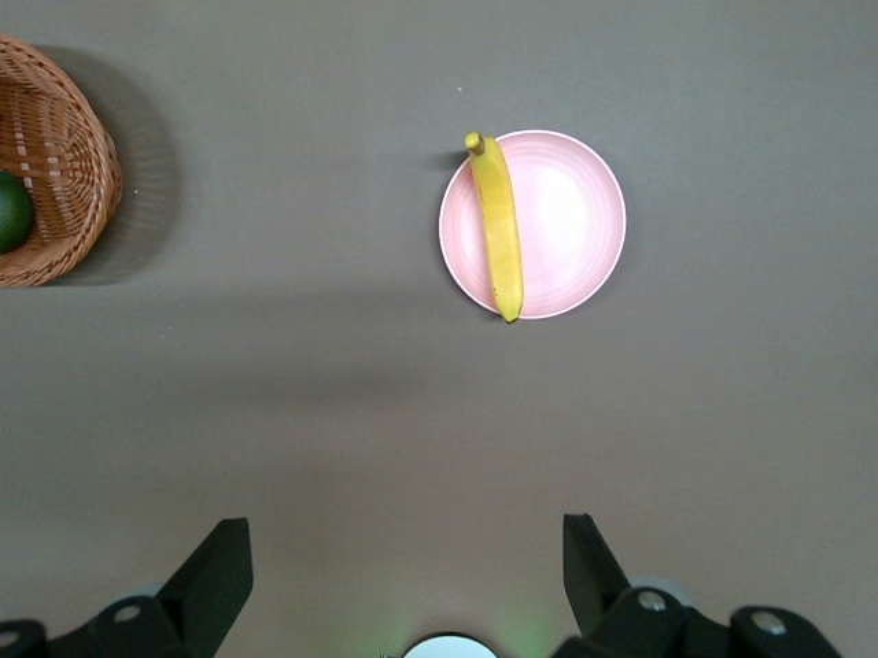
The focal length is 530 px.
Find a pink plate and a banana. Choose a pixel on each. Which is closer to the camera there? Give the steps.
Pink plate: at (565, 188), depth ≈ 56.8 cm
Banana: at (491, 178), depth ≈ 51.4 cm
Comparison: 51.4 < 56.8
Closer: banana
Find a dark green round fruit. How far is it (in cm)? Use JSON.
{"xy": [17, 206], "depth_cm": 54.3}
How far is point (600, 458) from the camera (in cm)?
63.7
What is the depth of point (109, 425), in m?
0.648
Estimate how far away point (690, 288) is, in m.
0.591
